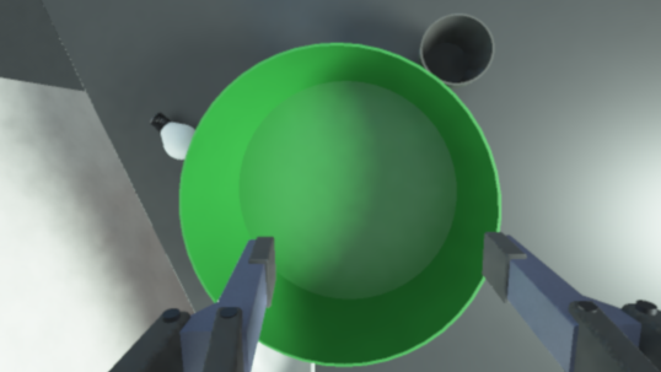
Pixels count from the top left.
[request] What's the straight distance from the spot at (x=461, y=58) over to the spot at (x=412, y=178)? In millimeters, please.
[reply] 125 mm
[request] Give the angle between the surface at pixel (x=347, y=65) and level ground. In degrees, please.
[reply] 80°
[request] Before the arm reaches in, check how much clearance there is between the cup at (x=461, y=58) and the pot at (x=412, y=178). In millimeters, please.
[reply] 5 mm
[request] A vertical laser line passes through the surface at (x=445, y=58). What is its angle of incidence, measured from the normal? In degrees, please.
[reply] 0°
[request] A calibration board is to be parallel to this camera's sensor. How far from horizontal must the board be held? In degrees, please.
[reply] 10°
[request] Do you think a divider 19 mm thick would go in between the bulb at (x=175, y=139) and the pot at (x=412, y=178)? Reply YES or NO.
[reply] YES
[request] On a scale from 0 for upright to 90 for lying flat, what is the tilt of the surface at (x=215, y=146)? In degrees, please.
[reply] 6°
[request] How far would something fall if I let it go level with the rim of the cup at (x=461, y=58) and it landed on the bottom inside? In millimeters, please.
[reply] 70 mm
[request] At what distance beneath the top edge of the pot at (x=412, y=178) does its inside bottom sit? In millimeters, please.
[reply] 99 mm
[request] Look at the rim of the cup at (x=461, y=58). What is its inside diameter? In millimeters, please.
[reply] 55 mm
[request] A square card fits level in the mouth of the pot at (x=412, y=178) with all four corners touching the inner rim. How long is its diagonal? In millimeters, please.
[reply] 245 mm
